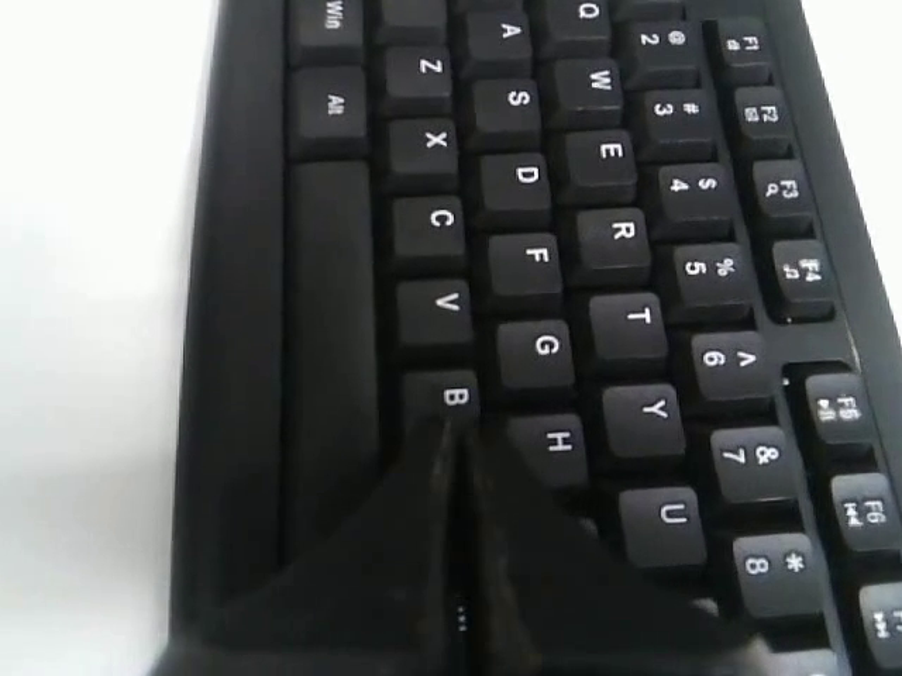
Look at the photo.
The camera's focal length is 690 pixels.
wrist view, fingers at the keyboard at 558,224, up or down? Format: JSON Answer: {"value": "up"}
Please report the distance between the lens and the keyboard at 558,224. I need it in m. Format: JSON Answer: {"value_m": 0.15}
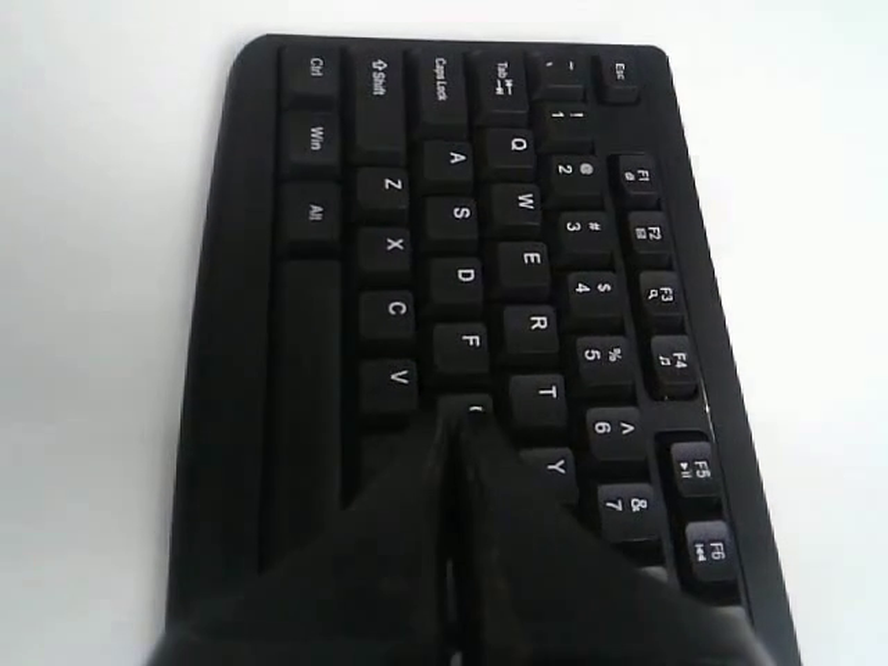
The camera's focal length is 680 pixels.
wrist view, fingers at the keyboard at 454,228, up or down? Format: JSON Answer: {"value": "up"}
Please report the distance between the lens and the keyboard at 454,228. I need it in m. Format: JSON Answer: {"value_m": 0.19}
